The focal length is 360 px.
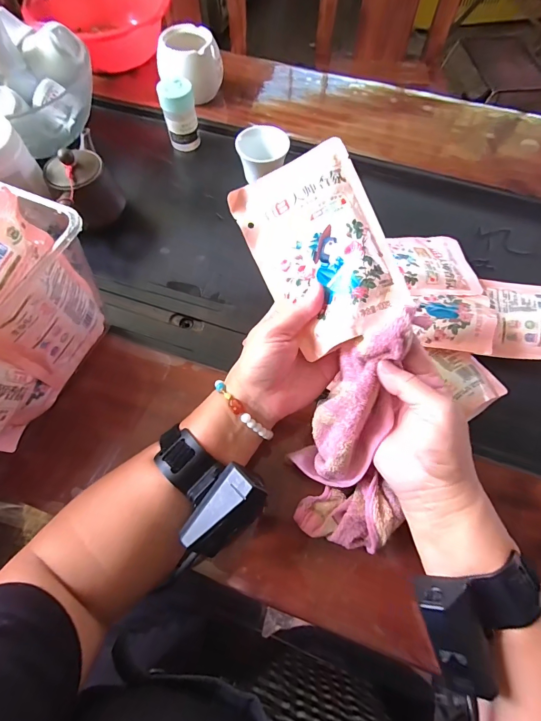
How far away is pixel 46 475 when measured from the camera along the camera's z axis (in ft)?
1.332

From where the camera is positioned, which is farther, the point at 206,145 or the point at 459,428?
the point at 206,145

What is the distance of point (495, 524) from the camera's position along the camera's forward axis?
25.4cm

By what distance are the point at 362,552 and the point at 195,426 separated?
0.190 metres

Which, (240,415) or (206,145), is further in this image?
(206,145)

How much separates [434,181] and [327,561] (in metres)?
0.543

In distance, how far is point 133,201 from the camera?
20.56 inches

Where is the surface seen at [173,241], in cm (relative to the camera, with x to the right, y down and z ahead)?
(-13.4, -16.3, 48.8)

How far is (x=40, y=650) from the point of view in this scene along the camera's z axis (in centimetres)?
21.5

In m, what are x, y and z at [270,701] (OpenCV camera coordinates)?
(0.000, 0.276, 0.288)

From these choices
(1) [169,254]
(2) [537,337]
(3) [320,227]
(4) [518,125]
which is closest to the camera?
(3) [320,227]

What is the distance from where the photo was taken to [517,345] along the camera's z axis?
0.402 metres

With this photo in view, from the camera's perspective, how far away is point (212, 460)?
286 millimetres

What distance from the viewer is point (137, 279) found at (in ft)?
1.511

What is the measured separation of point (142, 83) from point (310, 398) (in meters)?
0.684

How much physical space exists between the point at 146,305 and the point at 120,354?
2.80 inches

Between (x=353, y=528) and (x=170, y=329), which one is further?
(x=170, y=329)

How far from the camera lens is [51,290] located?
301 millimetres

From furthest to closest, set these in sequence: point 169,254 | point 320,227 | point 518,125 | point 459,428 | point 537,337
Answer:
point 518,125 → point 169,254 → point 537,337 → point 320,227 → point 459,428

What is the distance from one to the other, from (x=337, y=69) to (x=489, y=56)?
2.529 ft

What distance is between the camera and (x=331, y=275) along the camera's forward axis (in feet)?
0.965

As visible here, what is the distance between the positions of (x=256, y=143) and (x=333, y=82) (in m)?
0.251

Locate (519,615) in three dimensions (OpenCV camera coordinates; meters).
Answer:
(0.162, 0.166, 0.232)
